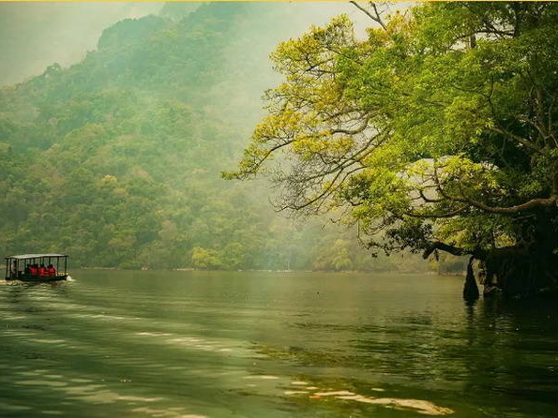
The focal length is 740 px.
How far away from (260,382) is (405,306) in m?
31.9

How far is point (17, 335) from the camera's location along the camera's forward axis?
26943 millimetres

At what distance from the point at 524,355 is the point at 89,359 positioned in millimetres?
12762

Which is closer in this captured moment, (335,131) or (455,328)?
(455,328)

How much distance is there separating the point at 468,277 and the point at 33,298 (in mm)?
31022

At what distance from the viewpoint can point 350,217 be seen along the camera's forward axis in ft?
148

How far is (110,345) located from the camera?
24.1 m

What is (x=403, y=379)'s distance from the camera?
696 inches

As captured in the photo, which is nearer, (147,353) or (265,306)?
(147,353)

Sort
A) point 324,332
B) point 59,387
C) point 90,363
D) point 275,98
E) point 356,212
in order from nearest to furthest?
point 59,387, point 90,363, point 324,332, point 356,212, point 275,98

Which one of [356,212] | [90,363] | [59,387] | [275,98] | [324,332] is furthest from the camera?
[275,98]

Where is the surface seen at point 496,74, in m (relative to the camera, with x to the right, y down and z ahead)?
(9.70, -6.00, 32.65)

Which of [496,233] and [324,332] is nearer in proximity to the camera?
[324,332]

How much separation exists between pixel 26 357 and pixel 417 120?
72.7ft

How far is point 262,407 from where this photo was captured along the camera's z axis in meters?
14.2

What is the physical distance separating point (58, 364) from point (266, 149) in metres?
27.0

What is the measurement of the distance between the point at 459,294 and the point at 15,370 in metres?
49.7

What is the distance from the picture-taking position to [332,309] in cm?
4487

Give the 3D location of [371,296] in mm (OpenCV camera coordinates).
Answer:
(8009, 7562, 63304)

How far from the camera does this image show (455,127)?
32897 mm

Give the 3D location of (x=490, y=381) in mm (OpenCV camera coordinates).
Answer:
(5009, 4089, 17309)

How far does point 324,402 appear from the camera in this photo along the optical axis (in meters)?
14.6

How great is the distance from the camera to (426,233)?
165 feet
